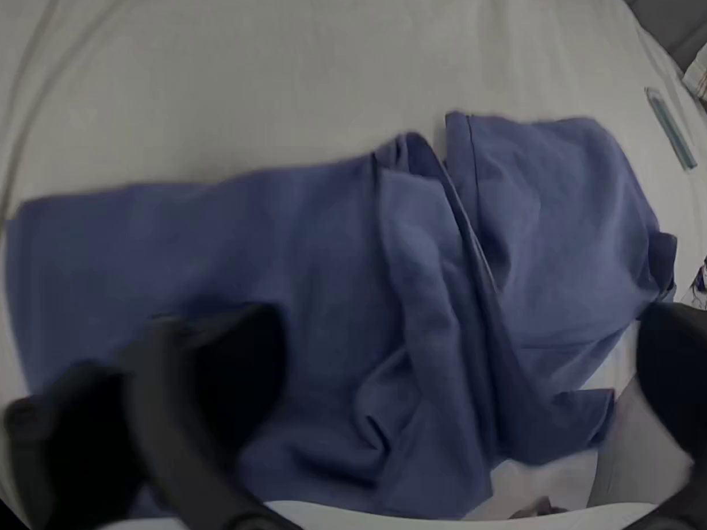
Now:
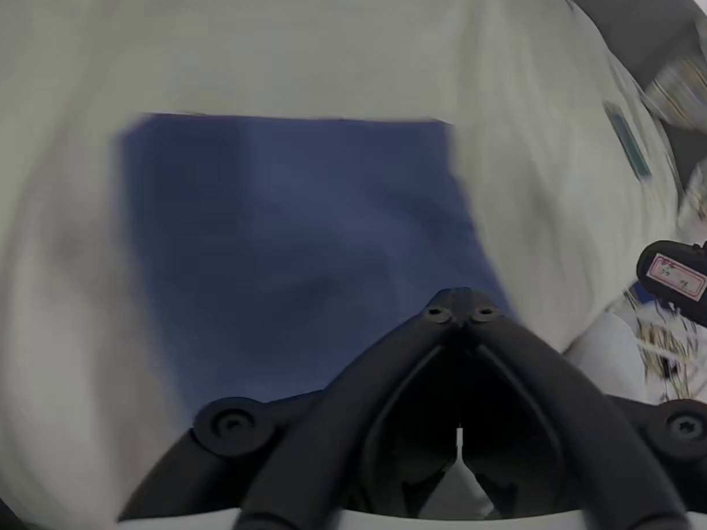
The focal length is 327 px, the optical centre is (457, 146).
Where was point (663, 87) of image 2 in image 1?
[704, 65]
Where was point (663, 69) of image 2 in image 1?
[702, 46]
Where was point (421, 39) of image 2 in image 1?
[432, 33]
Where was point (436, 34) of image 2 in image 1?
[450, 24]
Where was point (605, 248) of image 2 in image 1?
hidden
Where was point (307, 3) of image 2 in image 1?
[280, 3]
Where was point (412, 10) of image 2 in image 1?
out of view
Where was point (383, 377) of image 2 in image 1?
on the gripper
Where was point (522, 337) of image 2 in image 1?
on the gripper
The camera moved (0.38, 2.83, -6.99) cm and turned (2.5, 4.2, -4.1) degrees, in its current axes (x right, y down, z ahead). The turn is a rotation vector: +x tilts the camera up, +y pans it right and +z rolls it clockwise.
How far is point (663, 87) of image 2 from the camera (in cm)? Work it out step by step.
Same point in image 1: (704, 65)
Lens distortion: too large to triangulate
Estimated depth ≈ 67.4 cm
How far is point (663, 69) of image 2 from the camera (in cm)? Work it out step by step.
Same point in image 1: (702, 46)
Lens distortion: too large to triangulate
Estimated depth ≈ 68.7 cm
